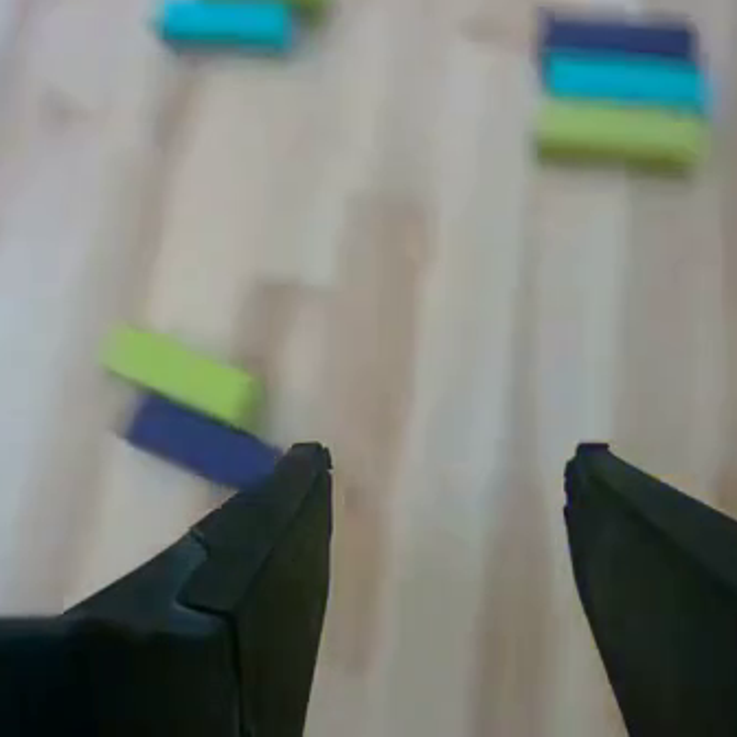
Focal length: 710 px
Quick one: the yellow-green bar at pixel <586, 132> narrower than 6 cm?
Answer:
Yes
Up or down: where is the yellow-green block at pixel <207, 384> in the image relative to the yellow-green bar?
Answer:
Down
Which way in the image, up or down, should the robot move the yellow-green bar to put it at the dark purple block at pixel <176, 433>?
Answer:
Down
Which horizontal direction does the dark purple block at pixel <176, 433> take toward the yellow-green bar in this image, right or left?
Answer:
Right
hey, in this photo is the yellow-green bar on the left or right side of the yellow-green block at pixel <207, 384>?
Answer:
Right
